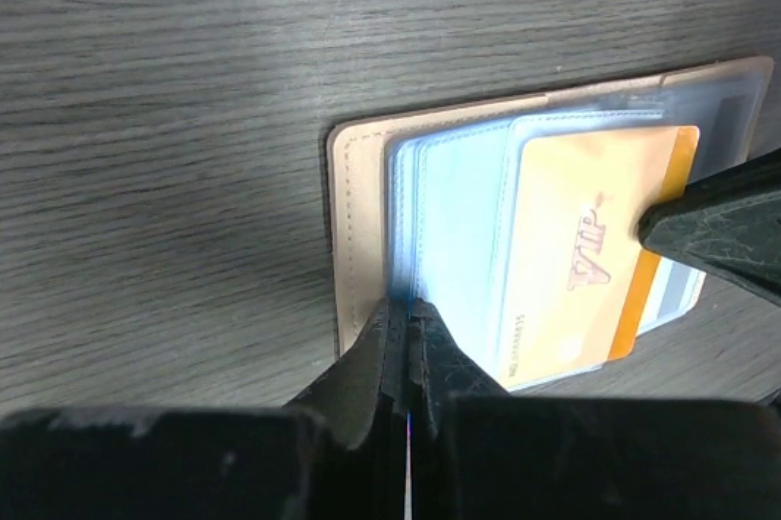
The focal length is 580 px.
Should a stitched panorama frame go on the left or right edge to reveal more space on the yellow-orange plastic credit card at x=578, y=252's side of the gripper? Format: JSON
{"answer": "right"}
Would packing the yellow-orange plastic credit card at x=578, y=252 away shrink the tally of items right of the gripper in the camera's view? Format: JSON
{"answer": "yes"}
